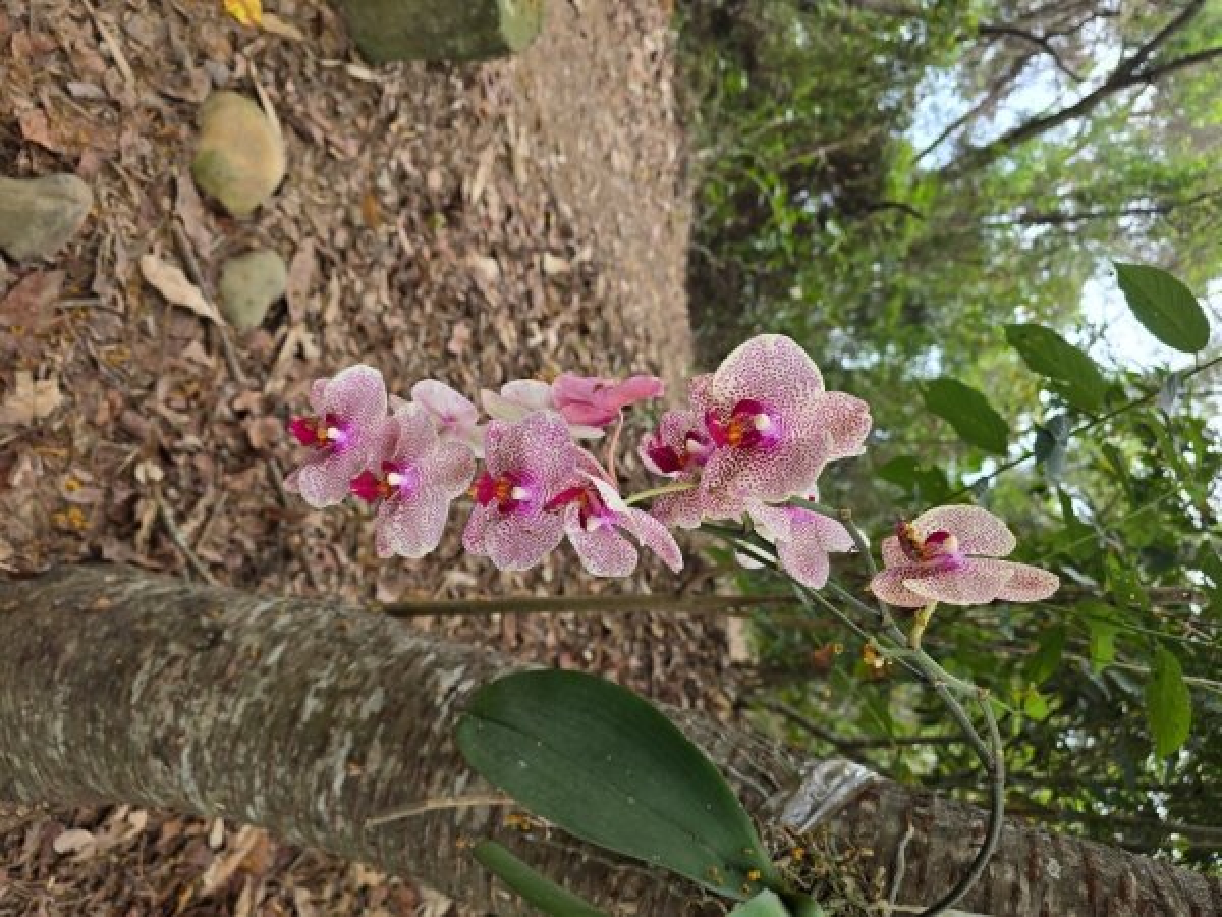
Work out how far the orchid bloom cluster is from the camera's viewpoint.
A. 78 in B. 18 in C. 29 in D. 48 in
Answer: C
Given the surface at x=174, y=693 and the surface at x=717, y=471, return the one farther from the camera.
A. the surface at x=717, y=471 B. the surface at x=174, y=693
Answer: B
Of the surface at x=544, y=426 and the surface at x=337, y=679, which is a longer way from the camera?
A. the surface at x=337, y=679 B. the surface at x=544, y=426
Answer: A
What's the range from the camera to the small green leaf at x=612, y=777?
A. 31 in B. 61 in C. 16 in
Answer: A
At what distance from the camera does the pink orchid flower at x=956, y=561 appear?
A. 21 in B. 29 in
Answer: B
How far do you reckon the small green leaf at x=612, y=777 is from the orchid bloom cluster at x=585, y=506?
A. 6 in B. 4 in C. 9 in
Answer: A
